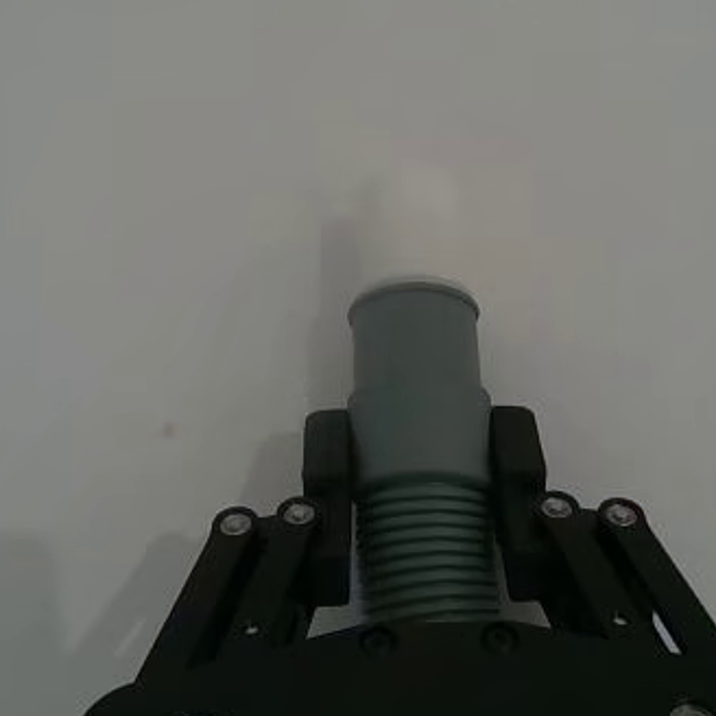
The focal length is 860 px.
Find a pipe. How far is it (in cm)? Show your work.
Position in the image: (418, 520)
Edges: (355, 455), (488, 448)
Size in the image = sqrt((488 - 355)**2 + (455 - 448)**2) = 133 px
Actual size ~ 2.4 cm
Distance from the camera = focal length * actual size / size in the image = 860 * 2.4 / 133 = 15.5 cm
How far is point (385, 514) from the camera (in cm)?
14.7
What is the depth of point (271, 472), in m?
0.18
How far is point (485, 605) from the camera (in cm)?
14.1
